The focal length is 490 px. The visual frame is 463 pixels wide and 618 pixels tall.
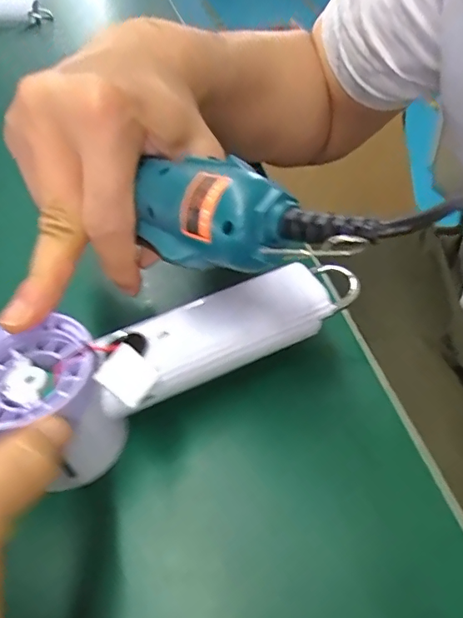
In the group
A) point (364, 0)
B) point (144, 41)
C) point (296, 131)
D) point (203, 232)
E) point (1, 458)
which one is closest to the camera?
point (1, 458)

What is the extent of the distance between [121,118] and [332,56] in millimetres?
233

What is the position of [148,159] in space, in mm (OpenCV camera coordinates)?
(-39, -68, 228)

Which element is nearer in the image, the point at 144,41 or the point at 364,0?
the point at 144,41

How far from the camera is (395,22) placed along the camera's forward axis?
1.078 ft

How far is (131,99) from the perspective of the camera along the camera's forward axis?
8.38 inches

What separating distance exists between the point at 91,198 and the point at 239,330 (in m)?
0.089

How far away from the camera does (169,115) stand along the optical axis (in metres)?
0.229

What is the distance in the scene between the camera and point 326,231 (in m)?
0.168

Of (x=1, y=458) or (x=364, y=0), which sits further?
(x=364, y=0)

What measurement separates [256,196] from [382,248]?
0.390 metres

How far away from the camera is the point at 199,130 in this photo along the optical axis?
0.243 metres

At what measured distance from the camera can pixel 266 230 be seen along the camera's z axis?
0.585 ft

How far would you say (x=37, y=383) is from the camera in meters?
0.207

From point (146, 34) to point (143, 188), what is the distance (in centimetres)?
10.1

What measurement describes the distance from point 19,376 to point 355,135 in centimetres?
35.1

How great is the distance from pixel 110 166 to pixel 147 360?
3.35 inches

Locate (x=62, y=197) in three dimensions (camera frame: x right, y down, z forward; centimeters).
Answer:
(-7.6, -4.9, 21.8)

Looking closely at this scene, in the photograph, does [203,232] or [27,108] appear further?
[27,108]

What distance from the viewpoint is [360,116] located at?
427mm

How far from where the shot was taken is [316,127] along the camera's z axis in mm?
411

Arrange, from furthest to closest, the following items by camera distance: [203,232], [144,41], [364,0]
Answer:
[364,0] → [144,41] → [203,232]

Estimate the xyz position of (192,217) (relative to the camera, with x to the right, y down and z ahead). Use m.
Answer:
(-0.016, -0.035, 0.192)
